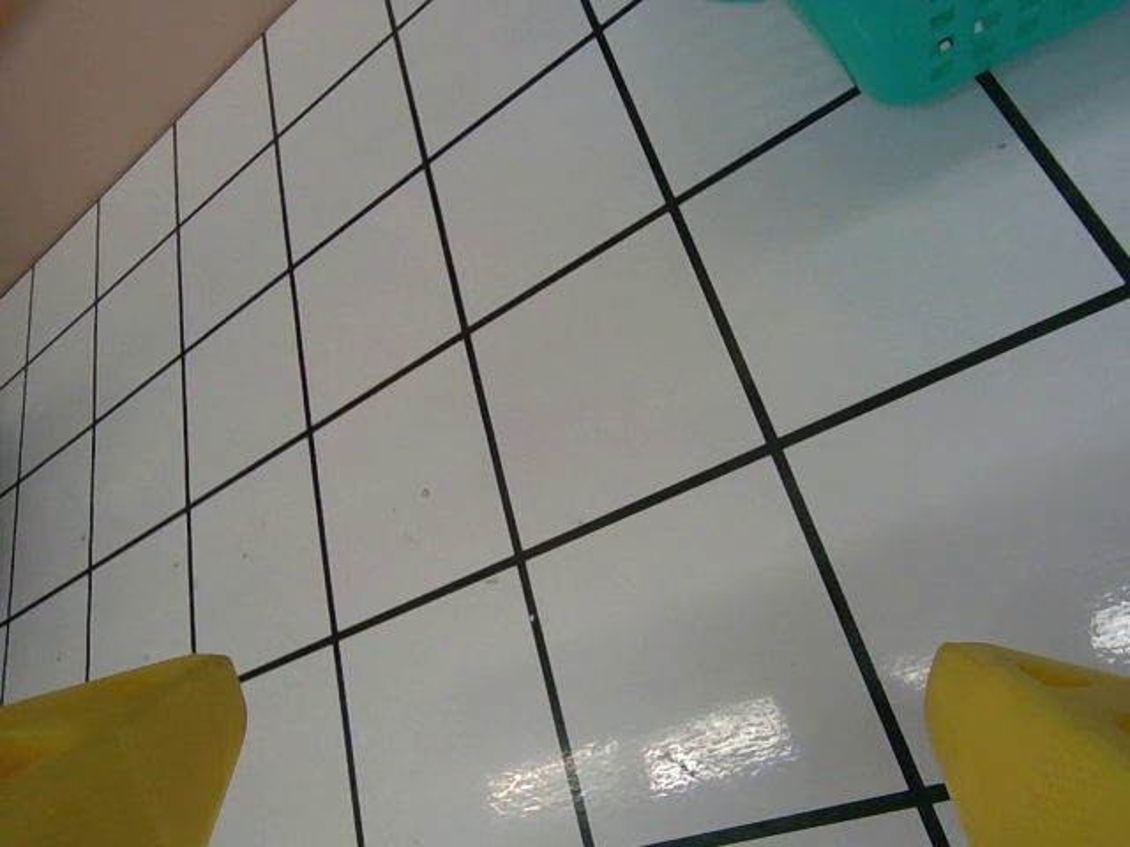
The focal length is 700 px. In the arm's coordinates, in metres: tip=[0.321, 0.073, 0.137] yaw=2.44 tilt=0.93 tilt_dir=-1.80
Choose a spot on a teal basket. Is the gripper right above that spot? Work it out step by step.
Teal basket: at (908, 52)
Spot straight below the gripper: (815, 675)
Error right in the image ≈ 0.056 m
Error up in the image ≈ 0.154 m
Image right, in the arm's axes = (cos(yaw), sin(yaw)) = (cos(2.44), sin(2.44)) = (-0.764, 0.645)
Image up, in the arm's axes = (-sin(yaw), cos(yaw)) = (-0.645, -0.764)
Move = error right × image right + error up × image up = 0.056 × (-0.764, 0.645) + 0.154 × (-0.645, -0.764) = (-0.142, -0.082) m
Goal = tip + move = (0.321, 0.073) + (-0.142, -0.082) = (0.179, -0.009) m
Distance to move = √((-0.142)² + (-0.082)²) = 0.164 m
Lined up (within 0.02 m)? 0.164 ≥ 0.02, so no
